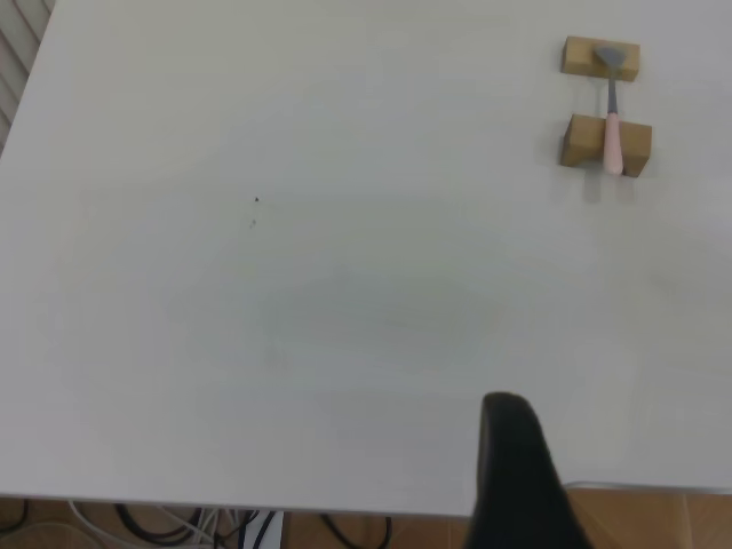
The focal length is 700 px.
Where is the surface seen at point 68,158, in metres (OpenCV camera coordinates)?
(-0.256, -0.104, 0.592)

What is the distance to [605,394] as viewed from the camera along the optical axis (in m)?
0.491

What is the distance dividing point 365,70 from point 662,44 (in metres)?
0.264

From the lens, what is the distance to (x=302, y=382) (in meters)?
0.501

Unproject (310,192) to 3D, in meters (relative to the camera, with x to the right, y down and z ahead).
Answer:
(-0.051, -0.074, 0.570)

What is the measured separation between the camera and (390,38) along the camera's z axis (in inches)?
25.18

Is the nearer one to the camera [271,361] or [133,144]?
[271,361]

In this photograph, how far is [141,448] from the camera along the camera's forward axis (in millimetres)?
483

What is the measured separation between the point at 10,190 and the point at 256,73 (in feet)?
0.746

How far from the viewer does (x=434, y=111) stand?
0.603 meters

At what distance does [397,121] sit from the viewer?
599mm

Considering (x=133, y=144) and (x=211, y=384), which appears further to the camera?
(x=133, y=144)

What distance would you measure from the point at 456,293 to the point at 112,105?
0.344 m

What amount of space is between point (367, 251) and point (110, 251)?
20.2cm

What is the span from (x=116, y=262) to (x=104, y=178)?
8.1cm

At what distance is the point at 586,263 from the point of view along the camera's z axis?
535mm

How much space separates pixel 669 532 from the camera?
1071 mm

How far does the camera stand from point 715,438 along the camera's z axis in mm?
475

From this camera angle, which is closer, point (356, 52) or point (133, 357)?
point (133, 357)

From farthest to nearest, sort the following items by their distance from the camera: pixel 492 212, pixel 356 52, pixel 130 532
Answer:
pixel 130 532
pixel 356 52
pixel 492 212

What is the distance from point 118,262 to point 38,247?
0.067 m

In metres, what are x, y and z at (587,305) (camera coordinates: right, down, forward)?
(0.158, 0.017, 0.520)

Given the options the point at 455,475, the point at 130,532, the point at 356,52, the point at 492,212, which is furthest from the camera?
the point at 130,532
